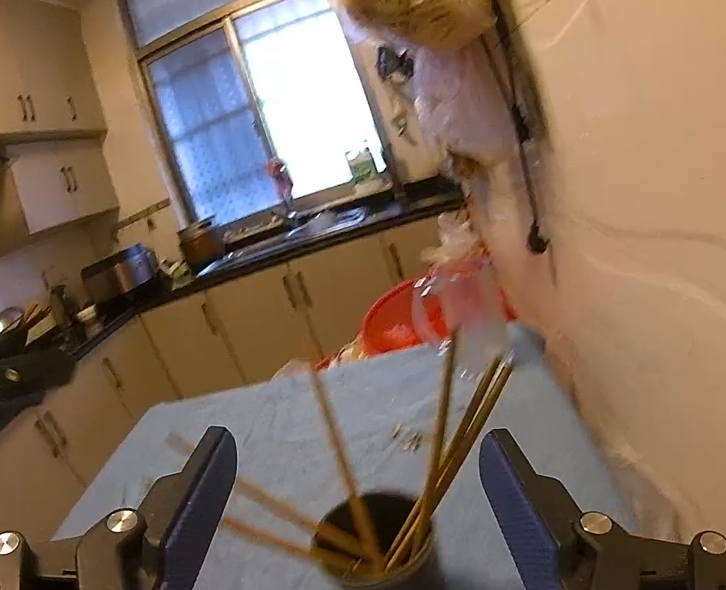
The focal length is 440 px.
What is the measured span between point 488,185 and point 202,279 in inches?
46.72

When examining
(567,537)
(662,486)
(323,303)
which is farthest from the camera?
(323,303)

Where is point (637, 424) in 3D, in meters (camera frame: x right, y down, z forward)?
(0.377, 0.171, 0.491)

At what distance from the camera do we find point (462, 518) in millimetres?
351

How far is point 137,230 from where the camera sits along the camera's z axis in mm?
2187

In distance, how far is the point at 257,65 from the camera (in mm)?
2039

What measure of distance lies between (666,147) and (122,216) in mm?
2499

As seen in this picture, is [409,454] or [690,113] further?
[409,454]

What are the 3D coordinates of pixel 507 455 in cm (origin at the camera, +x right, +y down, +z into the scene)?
(3.6, 4.0, 9.9)

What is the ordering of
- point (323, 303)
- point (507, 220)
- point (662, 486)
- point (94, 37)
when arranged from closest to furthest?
point (662, 486) < point (507, 220) < point (323, 303) < point (94, 37)

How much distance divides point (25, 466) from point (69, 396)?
32.2 centimetres

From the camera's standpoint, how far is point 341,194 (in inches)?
86.20

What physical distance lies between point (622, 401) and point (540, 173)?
0.39 metres

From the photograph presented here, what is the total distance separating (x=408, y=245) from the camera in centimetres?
160.9

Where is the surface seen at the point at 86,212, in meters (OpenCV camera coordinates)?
(-1.389, -0.437, 1.847)

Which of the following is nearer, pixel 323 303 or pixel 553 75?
pixel 553 75

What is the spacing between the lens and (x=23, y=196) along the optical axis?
1409 mm

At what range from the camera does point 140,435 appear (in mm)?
684

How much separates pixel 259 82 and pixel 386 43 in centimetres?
169.5

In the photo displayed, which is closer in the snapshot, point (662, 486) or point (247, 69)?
point (662, 486)

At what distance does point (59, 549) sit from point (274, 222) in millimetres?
2214

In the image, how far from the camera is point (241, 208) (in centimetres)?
229.1

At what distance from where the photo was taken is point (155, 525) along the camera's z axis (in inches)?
2.78
